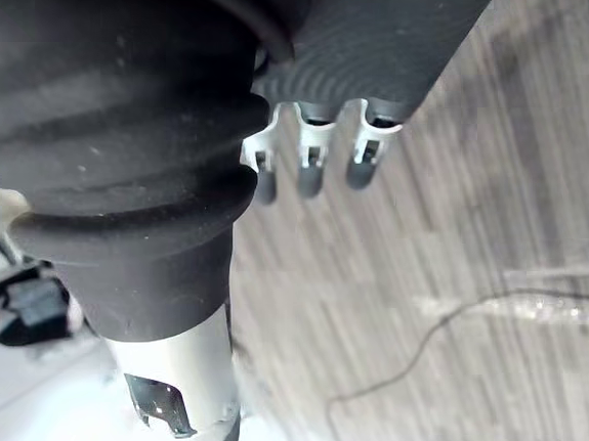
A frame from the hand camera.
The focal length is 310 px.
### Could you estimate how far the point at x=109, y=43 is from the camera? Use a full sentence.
Along the camera's viewing axis, the point at x=109, y=43 is 3.4 cm out.

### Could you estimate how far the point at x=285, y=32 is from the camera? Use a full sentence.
Along the camera's viewing axis, the point at x=285, y=32 is 5.3 cm out.

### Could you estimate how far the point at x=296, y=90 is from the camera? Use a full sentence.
Along the camera's viewing axis, the point at x=296, y=90 is 7.4 cm out.

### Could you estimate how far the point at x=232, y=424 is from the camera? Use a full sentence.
Along the camera's viewing axis, the point at x=232, y=424 is 8.1 cm out.

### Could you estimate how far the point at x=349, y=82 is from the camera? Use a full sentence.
Along the camera's viewing axis, the point at x=349, y=82 is 7.2 cm out.

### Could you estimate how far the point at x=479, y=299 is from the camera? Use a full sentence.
Along the camera's viewing axis, the point at x=479, y=299 is 75.4 cm out.

